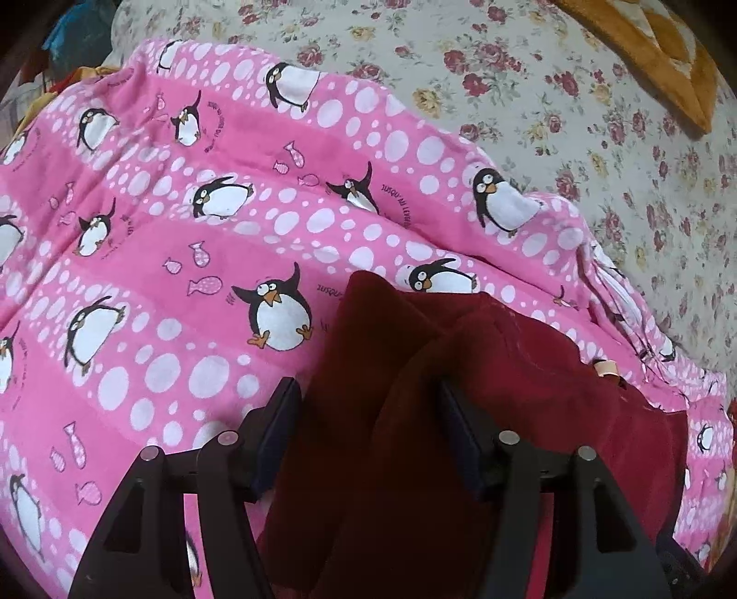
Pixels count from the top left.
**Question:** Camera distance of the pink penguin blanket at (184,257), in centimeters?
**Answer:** 14.8 centimeters

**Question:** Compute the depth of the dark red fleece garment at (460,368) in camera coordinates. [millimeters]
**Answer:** 120 millimeters

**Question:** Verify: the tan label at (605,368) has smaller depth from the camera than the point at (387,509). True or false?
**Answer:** False

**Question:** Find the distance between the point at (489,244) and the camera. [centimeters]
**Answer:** 19.6 centimeters

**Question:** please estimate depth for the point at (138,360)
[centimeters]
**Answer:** 10.6 centimeters

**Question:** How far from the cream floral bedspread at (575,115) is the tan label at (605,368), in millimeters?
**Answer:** 231 millimeters

